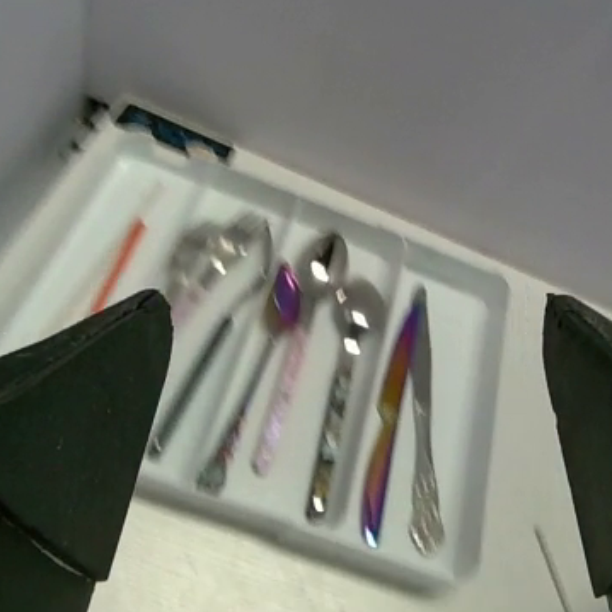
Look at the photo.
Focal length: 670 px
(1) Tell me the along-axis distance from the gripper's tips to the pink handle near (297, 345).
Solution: ~0.19 m
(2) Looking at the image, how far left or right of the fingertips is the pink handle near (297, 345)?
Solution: Left 0.06 m
